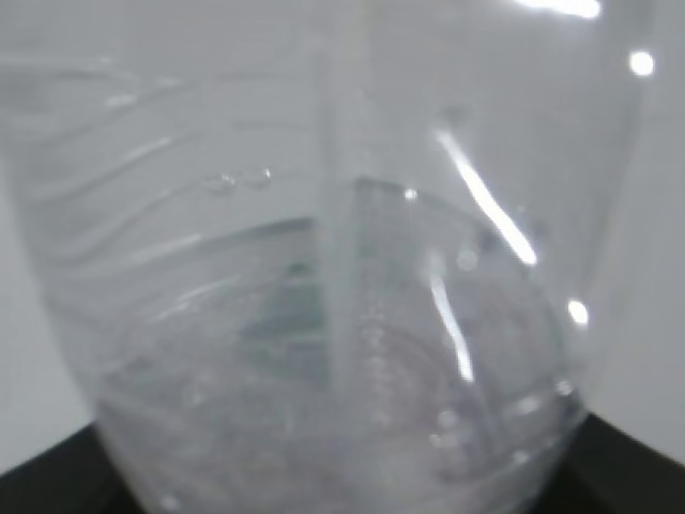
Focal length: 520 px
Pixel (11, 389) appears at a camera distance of 174 millimetres.
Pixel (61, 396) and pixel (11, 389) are 15 millimetres apart.
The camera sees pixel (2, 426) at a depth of 174 millimetres.
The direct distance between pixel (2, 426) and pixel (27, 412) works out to 9 millimetres.
